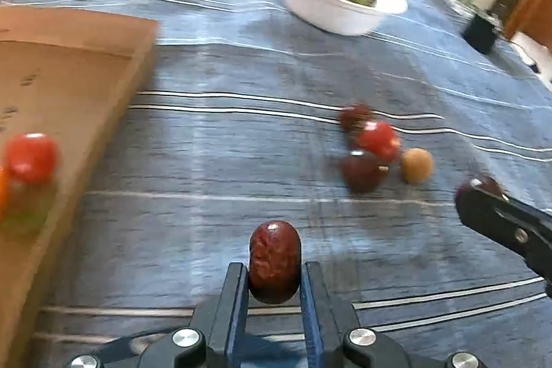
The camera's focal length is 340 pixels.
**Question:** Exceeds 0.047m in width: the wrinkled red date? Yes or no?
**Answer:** no

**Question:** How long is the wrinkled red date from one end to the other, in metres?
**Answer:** 0.031m

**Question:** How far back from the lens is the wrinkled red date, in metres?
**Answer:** 0.117m

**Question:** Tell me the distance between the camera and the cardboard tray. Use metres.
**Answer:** 0.212m

